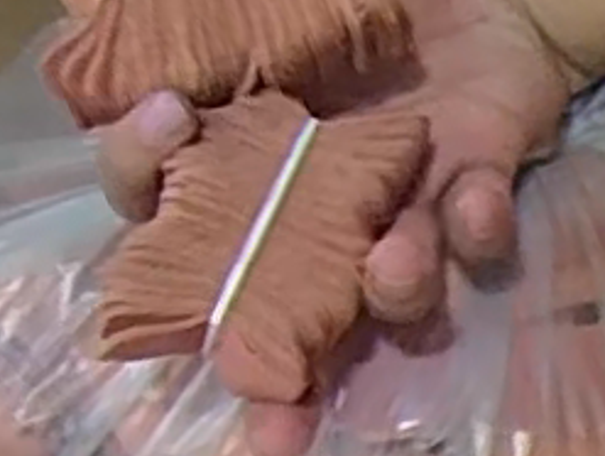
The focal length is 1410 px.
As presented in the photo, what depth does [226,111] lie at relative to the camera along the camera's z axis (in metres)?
0.347

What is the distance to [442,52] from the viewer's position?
1.298 ft

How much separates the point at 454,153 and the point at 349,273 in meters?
0.061

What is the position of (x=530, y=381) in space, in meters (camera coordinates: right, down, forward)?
(0.058, 0.039, 0.357)

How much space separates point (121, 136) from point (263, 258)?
50mm

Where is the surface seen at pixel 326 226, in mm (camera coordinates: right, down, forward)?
(6, 0, 328)

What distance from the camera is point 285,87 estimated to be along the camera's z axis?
0.347 m

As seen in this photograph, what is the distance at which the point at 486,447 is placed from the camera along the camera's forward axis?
1.152ft

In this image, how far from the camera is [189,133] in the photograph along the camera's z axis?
0.340m

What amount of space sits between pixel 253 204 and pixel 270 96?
3.0 cm

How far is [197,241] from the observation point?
323mm

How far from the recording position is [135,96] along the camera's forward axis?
1.134 feet

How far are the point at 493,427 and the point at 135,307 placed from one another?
0.099 m

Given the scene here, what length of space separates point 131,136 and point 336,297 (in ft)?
0.209

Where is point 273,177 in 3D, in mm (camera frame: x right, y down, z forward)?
(-7, -12, 336)

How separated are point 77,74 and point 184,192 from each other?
0.043 metres

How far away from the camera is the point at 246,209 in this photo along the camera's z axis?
13.02 inches

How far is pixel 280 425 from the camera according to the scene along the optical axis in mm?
322
